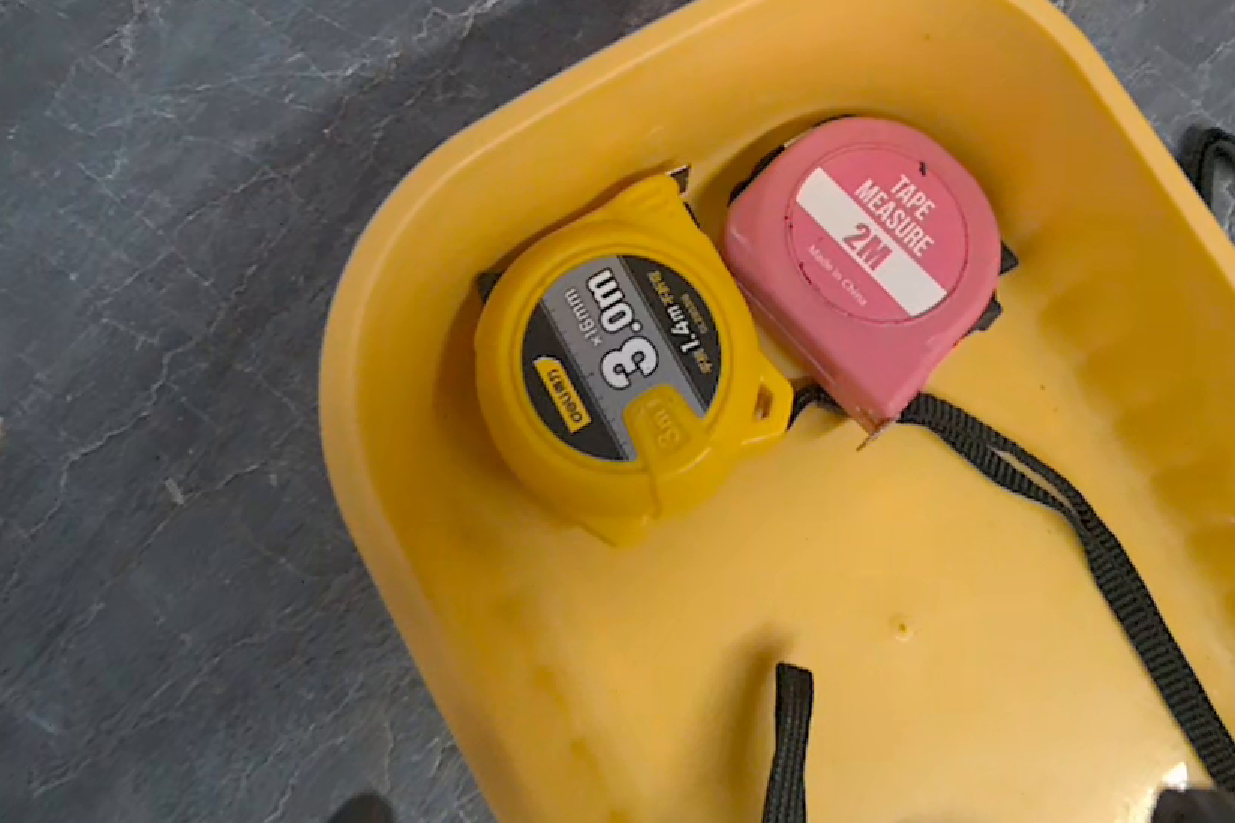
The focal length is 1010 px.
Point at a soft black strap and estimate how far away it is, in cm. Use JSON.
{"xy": [998, 457], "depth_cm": 24.3}
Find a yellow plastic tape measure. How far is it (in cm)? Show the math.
Position in the image: (628, 389)
Opposite edges: (544, 238), (695, 504)
Size in the image = sqrt((695 - 544)**2 + (504 - 238)**2) = 306 px
Actual size ~ 6.0 cm
Depth = focal length * actual size / size in the image = 1010 * 6.0 / 306 = 19.8 cm
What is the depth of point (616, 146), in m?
0.210
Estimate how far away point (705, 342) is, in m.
0.209
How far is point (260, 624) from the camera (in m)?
0.214
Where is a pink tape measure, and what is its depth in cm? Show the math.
Position in the image: (859, 233)
Opposite edges: (773, 157), (958, 342)
Size in the image = sqrt((958 - 773)**2 + (342 - 157)**2) = 262 px
Actual size ~ 5.8 cm
Depth = focal length * actual size / size in the image = 1010 * 5.8 / 262 = 22.4 cm
